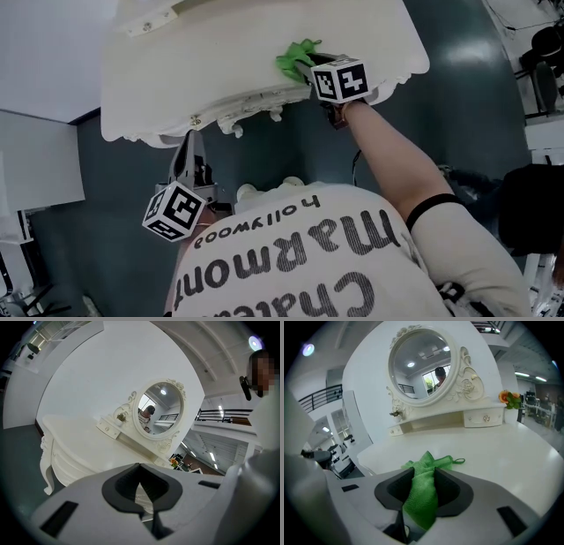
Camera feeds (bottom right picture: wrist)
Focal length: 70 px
the spot at pixel (x=424, y=432) observed depth: 36.8cm.
the green cloth at pixel (x=428, y=465) observed depth: 11.0cm.
the little drawer at pixel (x=483, y=418) observed depth: 20.2cm.
